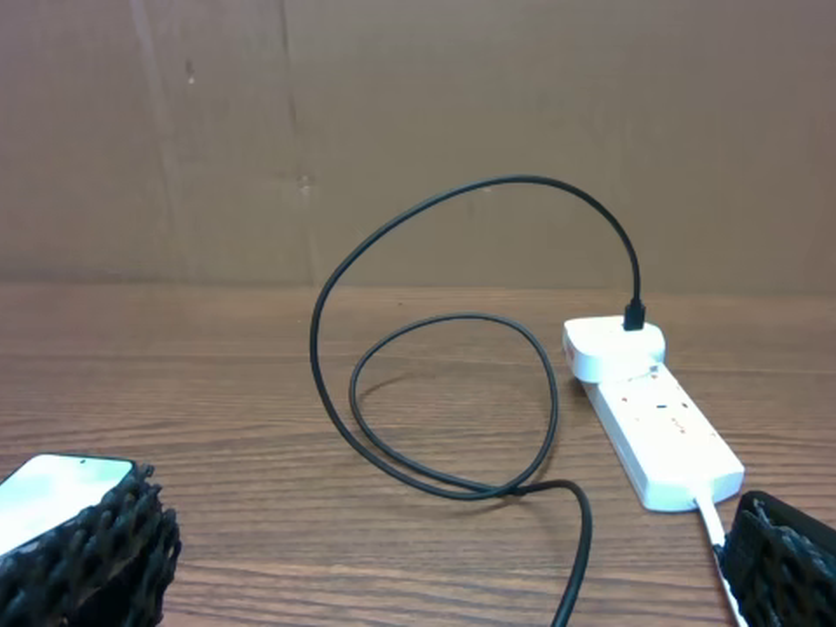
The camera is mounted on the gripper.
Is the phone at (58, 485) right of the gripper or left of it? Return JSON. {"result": "left"}
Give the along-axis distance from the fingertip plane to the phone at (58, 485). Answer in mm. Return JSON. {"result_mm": 195}
